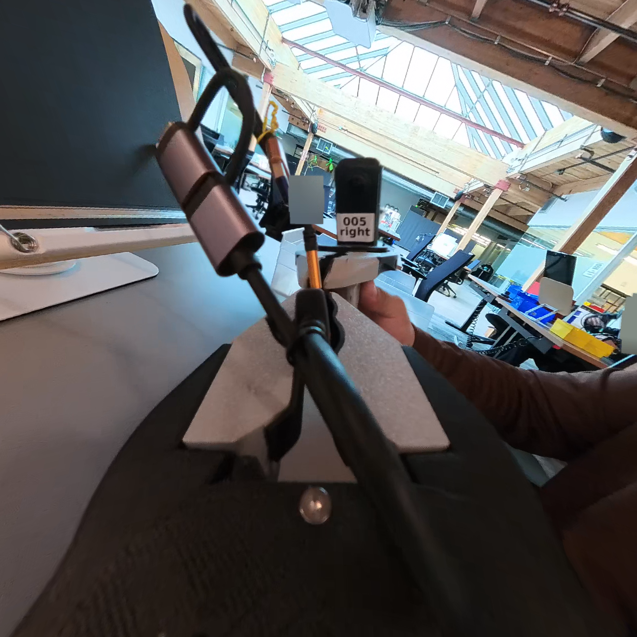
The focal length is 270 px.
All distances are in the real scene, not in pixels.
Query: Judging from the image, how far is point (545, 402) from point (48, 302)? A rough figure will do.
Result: Around 57 centimeters.
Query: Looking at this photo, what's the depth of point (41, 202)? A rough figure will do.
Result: That's 18 centimeters.
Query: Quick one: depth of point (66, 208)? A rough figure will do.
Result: Roughly 20 centimeters from the viewpoint.
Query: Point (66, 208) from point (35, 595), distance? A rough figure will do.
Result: Approximately 22 centimeters.
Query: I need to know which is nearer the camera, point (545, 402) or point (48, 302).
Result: Point (48, 302) is closer.
